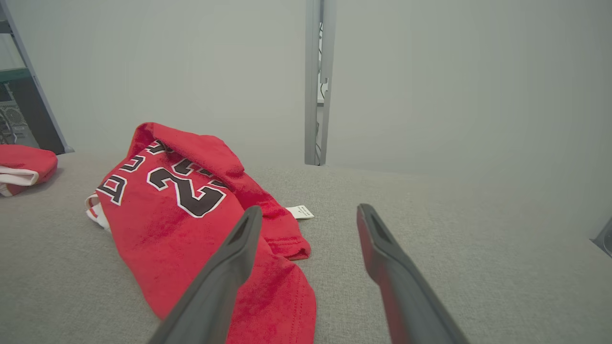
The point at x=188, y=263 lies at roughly 0.200 meters from the camera.
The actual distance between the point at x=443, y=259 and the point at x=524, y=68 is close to 0.609 meters.
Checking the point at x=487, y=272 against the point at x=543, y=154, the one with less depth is the point at x=487, y=272.
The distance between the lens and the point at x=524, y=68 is 0.554 meters.
